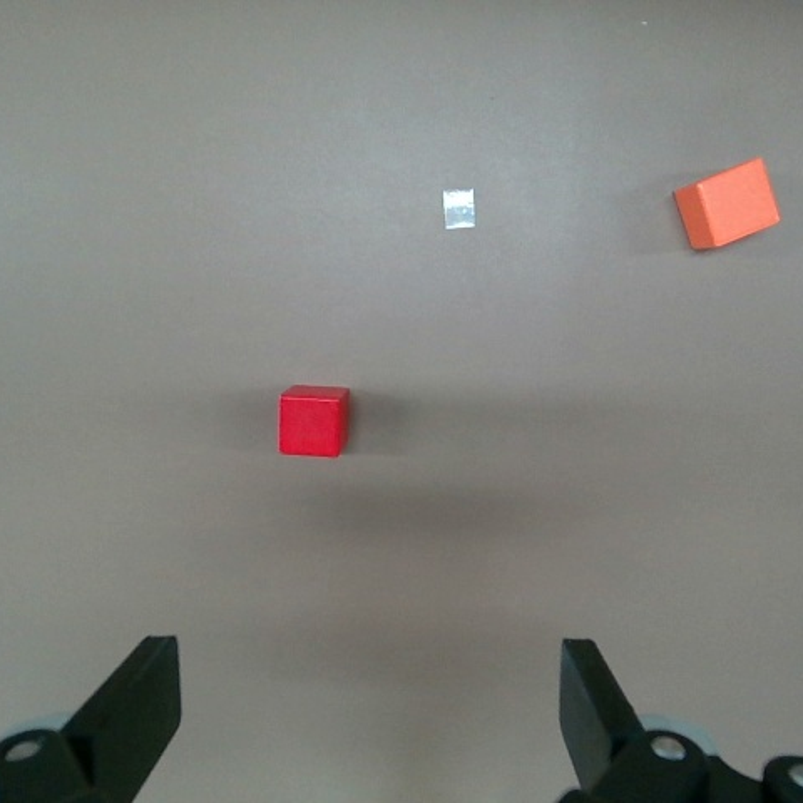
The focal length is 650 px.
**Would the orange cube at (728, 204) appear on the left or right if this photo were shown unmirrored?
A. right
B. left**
A. right

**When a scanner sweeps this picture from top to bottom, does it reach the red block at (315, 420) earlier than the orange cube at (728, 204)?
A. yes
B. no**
B. no

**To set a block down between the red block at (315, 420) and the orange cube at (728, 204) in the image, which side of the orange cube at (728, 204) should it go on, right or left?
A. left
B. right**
A. left

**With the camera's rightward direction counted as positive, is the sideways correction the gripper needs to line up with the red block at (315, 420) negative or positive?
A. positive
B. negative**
B. negative

